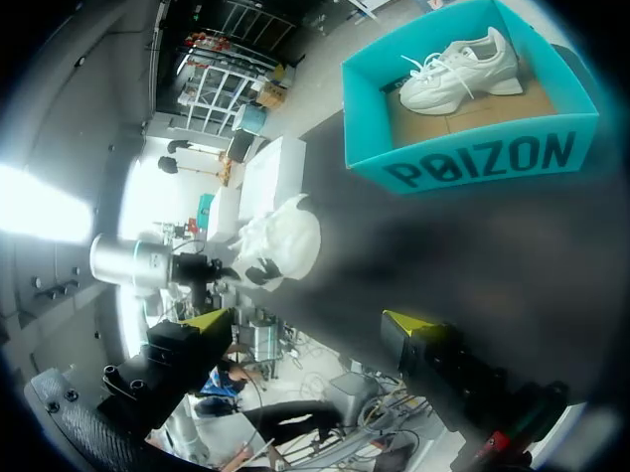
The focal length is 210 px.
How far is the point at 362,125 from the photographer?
35.0 centimetres

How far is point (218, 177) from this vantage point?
4367 mm

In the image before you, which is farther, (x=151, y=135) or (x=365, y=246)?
(x=151, y=135)

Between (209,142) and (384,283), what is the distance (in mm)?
5094

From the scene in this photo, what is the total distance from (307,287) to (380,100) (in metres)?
0.555

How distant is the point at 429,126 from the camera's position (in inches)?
13.39

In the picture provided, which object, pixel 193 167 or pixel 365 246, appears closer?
pixel 365 246

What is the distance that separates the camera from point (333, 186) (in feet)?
1.894

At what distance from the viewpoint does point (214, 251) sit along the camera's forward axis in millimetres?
1823

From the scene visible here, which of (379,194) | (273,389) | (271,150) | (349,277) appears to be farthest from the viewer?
(273,389)

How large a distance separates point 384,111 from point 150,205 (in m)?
4.776

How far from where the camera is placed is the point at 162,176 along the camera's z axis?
359.1 centimetres

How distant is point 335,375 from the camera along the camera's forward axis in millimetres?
1445

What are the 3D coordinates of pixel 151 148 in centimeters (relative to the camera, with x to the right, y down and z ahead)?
(-373.1, -202.3, 341.7)

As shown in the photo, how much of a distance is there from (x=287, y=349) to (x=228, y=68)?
12.773 ft

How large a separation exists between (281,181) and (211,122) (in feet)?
16.300

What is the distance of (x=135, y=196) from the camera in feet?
10.593

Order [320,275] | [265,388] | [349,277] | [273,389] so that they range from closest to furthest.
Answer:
[349,277], [320,275], [273,389], [265,388]

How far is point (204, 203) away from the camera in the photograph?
1810 mm

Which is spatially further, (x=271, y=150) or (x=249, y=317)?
(x=249, y=317)

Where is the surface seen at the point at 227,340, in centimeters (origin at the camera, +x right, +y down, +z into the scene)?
(-4.8, 5.7, 9.8)

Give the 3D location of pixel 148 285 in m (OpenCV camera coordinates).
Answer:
(-0.333, 0.100, 0.315)

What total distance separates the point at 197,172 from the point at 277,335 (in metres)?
3.912
